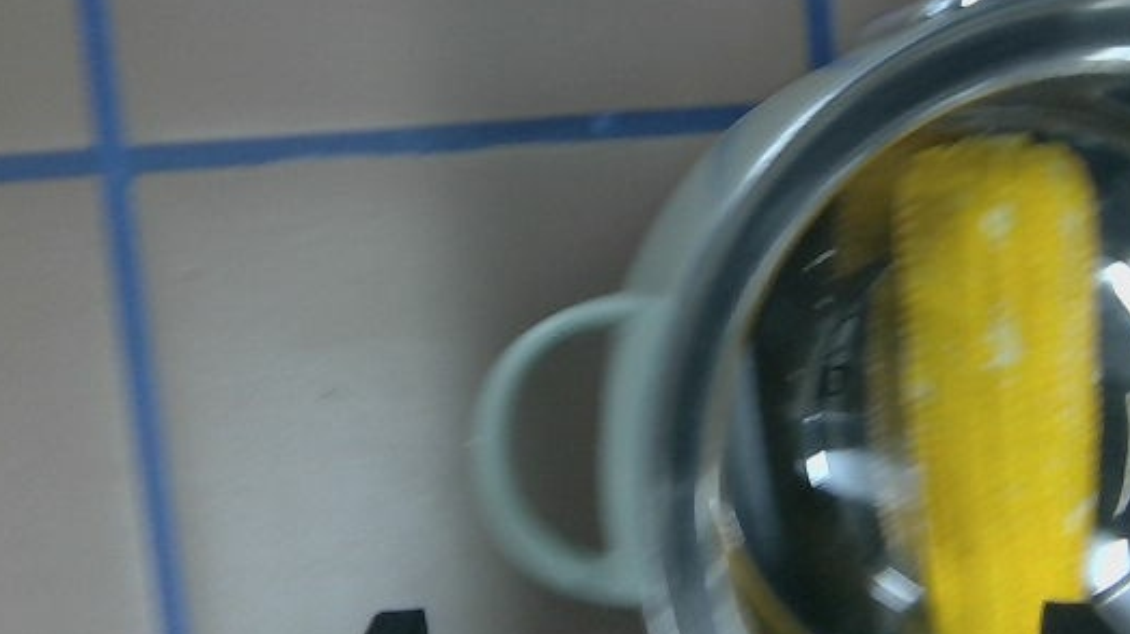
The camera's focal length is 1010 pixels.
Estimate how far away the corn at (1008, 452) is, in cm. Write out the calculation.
Actual span ≈ 5.9 cm
Edges: (906, 454), (1096, 452)
Apparent span = √((1096 − 906)² + (454 − 452)²) = 190 px
Distance = focal length × actual span ÷ apparent span = 1010 × 5.9 ÷ 190 = 31.4 cm
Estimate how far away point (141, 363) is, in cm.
33.5
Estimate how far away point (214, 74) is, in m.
0.330
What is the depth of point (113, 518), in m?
0.338
